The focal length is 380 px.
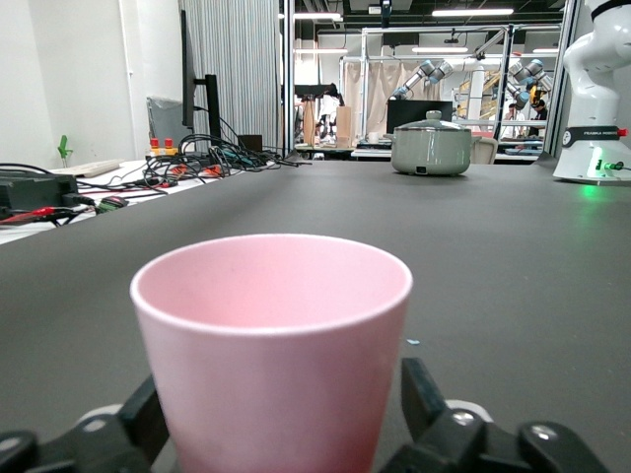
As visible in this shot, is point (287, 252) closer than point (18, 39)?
Yes

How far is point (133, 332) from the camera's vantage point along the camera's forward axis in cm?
23.2

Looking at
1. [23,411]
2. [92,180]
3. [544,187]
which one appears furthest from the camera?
[92,180]

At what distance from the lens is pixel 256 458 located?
3.38 inches

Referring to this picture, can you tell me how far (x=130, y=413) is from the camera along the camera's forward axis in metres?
0.116

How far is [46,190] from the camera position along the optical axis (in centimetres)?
56.7

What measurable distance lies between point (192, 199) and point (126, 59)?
2243 mm

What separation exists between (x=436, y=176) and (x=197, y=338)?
45.49 inches

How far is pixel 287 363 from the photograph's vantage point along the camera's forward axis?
76 millimetres

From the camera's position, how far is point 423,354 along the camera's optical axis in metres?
0.213

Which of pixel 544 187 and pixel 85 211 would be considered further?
pixel 544 187

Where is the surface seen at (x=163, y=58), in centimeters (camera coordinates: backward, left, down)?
(-262.9, 107.8, -126.3)

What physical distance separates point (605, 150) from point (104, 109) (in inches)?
106.55

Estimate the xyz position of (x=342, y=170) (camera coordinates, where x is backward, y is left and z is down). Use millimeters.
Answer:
(-1289, -81, -235)

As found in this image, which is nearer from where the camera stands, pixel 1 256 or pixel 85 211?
pixel 1 256

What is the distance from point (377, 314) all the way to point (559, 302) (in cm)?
26.1

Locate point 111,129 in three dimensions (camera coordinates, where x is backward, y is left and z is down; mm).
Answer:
(-2506, 1366, -735)

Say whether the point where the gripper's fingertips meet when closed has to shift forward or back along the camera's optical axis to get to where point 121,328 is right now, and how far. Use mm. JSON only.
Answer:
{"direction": "forward", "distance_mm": 72}

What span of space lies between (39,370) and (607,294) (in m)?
0.385

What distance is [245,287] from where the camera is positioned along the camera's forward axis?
0.137 m

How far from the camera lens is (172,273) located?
4.50 inches

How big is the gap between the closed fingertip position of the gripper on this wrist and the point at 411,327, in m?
0.105

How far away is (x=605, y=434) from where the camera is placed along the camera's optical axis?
156mm

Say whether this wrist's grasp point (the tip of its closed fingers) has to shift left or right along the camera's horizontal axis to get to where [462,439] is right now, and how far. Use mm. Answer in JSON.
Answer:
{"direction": "right", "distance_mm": 47}

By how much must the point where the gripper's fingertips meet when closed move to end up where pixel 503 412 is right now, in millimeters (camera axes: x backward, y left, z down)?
(-4, -92, 14)

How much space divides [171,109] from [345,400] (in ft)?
9.667

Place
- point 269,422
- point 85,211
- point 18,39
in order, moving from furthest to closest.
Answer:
point 18,39, point 85,211, point 269,422
